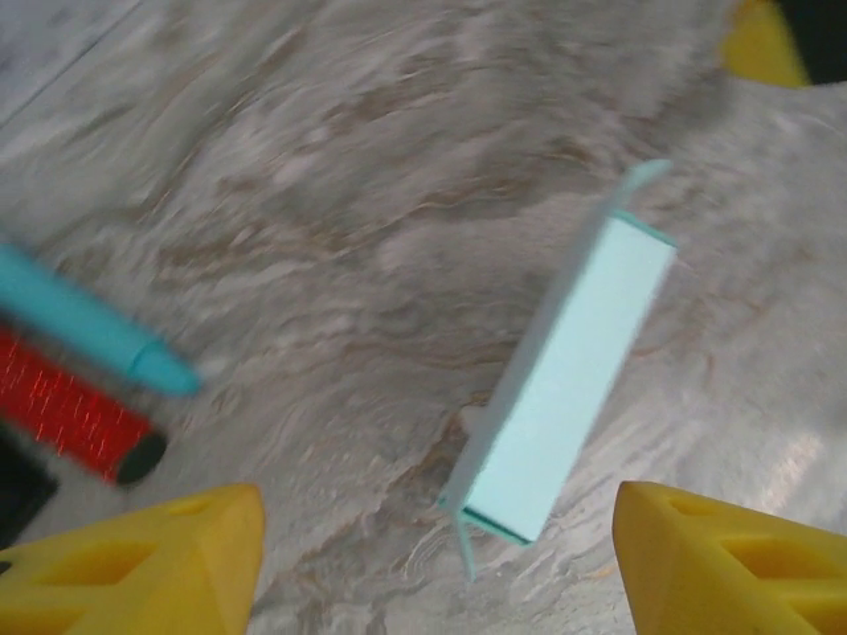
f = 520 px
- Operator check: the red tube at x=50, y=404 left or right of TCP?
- Left.
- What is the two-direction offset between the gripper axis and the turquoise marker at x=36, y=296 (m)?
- Left: 0.254 metres, then down: 0.057 metres.
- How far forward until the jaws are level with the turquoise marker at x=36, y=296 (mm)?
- About 229 millimetres.
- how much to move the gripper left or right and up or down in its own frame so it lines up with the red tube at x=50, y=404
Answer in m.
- Left: 0.228 metres, then down: 0.105 metres.
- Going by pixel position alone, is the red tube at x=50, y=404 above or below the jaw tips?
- Above.
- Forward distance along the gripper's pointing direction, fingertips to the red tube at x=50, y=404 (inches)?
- About 7.1 inches.
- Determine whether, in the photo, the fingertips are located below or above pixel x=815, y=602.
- Above.
